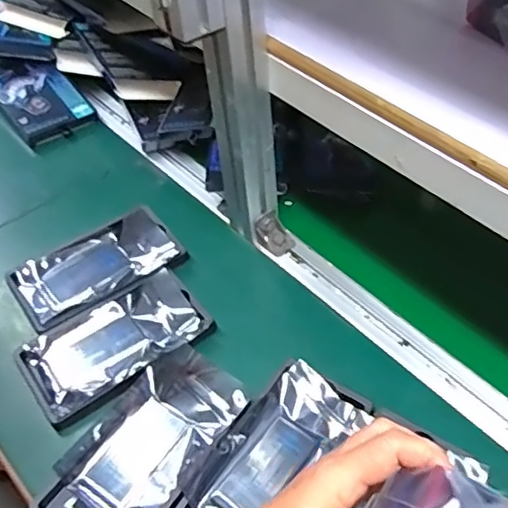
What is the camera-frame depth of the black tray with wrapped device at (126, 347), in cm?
53.6
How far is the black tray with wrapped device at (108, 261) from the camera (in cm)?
59.7
